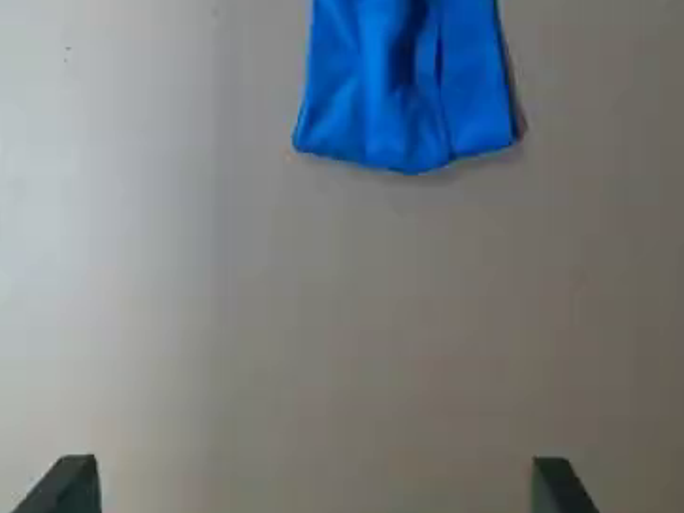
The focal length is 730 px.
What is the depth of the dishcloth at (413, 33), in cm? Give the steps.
Actual span ~ 14.2 cm
Edge pixels: (308, 48), (500, 21)
Apparent span = sqrt((500 - 308)**2 + (48 - 21)**2) = 194 px
Distance = focal length * actual span / apparent span = 730 * 14.2 / 194 = 53.4 cm
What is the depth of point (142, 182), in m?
0.567
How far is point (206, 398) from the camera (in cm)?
61.3
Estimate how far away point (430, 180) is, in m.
0.567
